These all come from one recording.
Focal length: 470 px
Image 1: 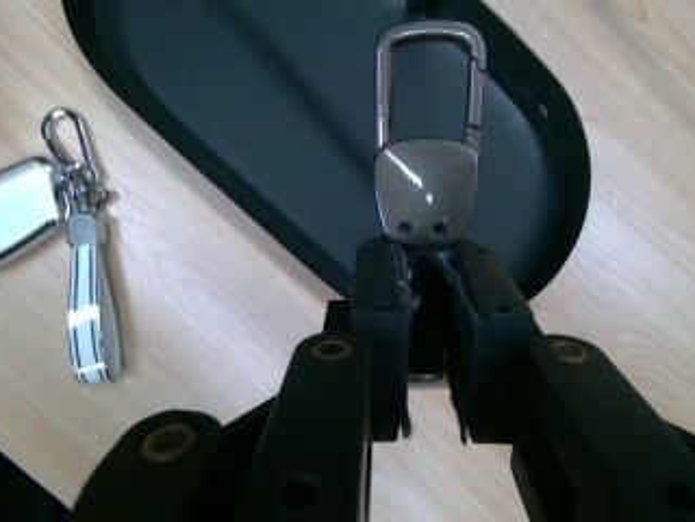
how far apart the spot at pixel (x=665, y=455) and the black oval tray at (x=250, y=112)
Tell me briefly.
Just about 24.8 centimeters.
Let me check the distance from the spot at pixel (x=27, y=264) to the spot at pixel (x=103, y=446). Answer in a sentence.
I get 10.8 centimeters.
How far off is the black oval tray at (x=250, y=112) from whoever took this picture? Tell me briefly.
Roughly 25.9 centimeters from the viewpoint.
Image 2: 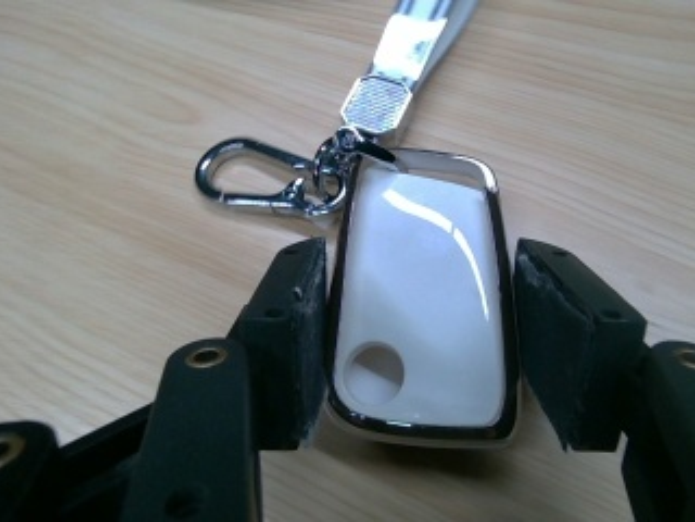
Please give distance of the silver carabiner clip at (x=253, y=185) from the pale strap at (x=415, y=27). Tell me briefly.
Roughly 6.4 centimeters.
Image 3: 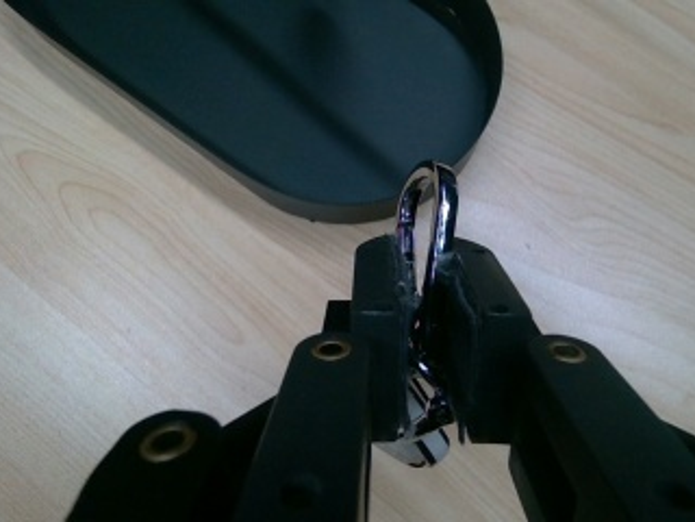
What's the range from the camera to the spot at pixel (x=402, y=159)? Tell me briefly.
Somewhere near 24.2 centimeters.
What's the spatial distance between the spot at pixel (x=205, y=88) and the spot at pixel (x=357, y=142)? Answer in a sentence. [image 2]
It's about 7.7 centimeters.
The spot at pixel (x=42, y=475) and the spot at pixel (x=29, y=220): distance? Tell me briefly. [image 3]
Looks like 12.1 centimeters.
